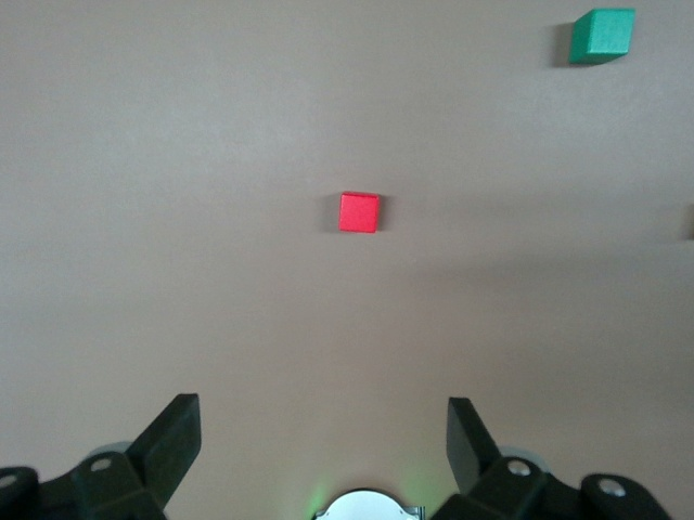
Q: From where this photo was taken, how far away is the green cube at (601, 38)?
A: approx. 501 mm
Q: need distance the green cube at (601, 38) to the small matte red cube at (358, 206)
A: approx. 355 mm
Q: How about the small matte red cube at (358, 206), does it exceed 130 mm across? Reply YES or NO.
A: NO
